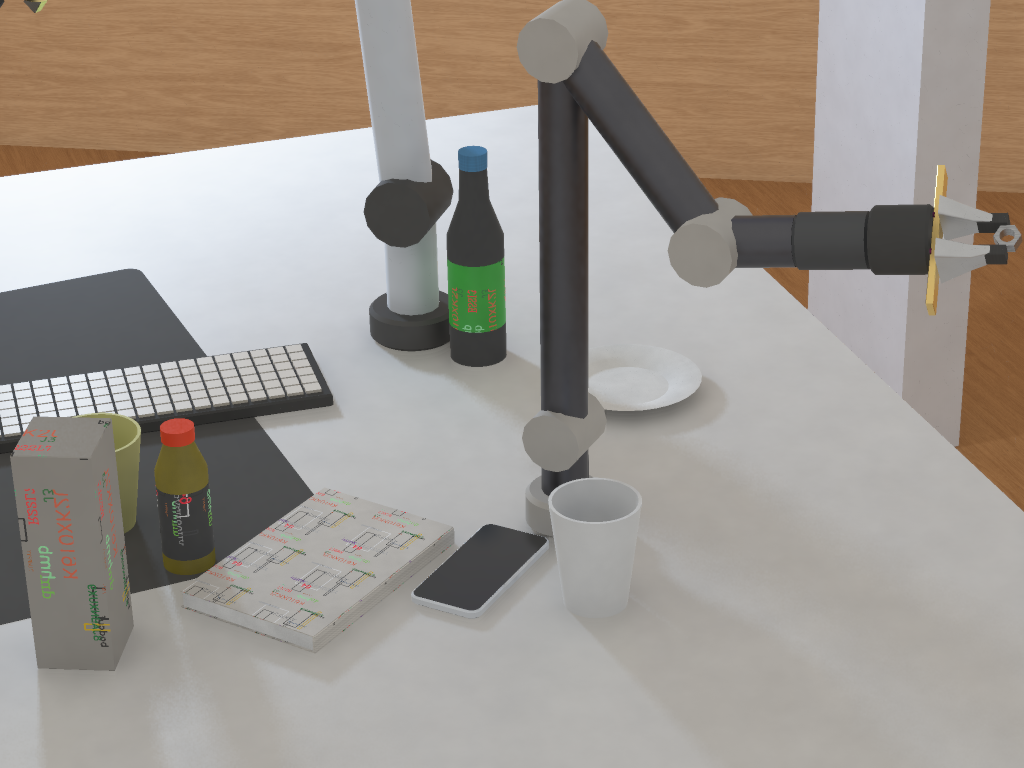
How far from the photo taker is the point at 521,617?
2079 mm

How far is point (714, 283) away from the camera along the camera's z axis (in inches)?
77.53

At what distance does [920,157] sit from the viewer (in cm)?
390.4

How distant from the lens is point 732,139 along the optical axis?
5282mm

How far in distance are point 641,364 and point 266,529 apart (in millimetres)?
502

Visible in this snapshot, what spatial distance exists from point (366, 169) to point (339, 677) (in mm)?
1154

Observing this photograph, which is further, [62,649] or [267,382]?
[267,382]

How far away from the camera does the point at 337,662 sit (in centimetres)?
202.2

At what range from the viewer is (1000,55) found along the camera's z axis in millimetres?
5091

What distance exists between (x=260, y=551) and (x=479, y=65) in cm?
327.3

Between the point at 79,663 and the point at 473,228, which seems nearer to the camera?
the point at 79,663

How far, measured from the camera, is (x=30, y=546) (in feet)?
6.457

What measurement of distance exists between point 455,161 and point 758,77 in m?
2.274

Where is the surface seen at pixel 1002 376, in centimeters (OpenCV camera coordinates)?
(90.7, -1.4, 442.7)

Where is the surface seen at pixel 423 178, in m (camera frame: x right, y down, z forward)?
(-0.092, -0.214, 2.496)

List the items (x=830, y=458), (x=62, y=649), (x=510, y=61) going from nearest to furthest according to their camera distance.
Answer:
1. (x=62, y=649)
2. (x=830, y=458)
3. (x=510, y=61)

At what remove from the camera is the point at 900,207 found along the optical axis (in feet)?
6.322

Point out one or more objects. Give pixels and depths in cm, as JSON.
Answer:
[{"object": "plate", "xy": [640, 376], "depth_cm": 248.4}, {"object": "phone", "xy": [480, 571], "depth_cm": 213.4}]
